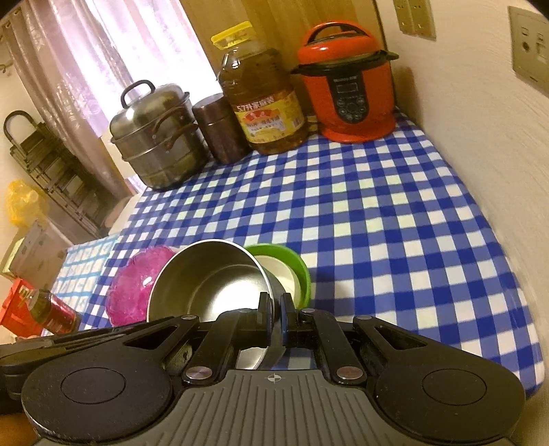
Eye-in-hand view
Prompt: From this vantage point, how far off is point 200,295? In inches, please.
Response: 8.0 in.

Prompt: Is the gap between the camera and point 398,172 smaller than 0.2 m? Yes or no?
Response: No.

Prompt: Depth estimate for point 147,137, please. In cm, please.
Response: 61.0 cm.

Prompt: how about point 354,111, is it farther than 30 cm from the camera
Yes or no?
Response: Yes.

